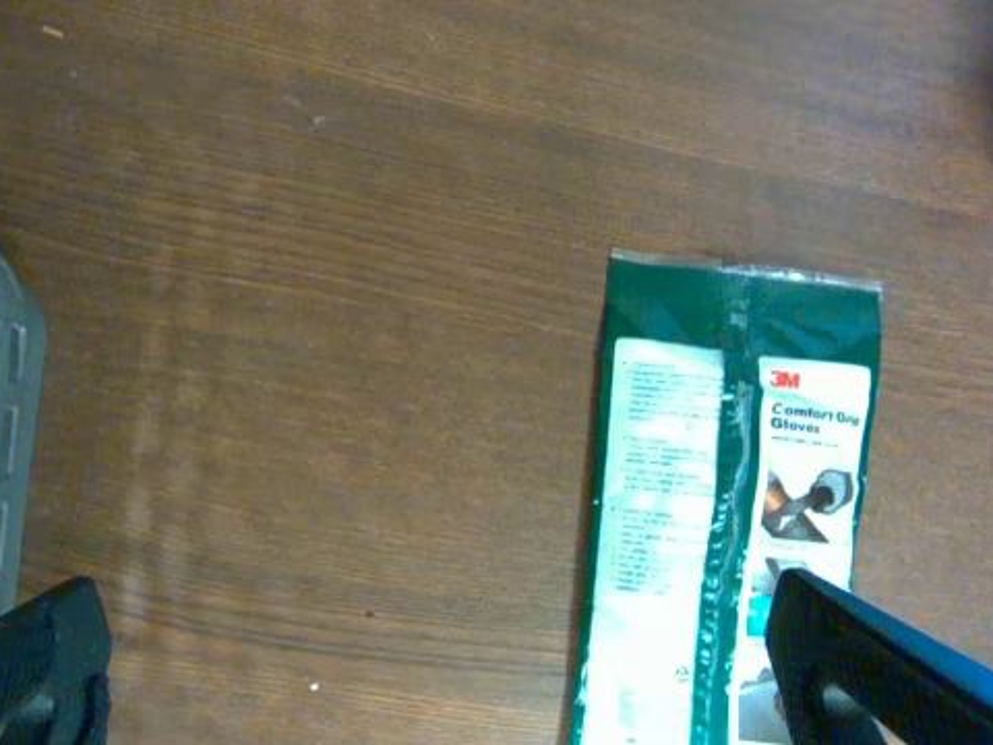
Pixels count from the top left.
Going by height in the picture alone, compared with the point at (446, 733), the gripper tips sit higher.
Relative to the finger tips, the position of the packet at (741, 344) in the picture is higher.
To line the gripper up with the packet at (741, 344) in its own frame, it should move 0.146 m right and 0.059 m down.
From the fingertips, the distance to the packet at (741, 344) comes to 0.279 m.
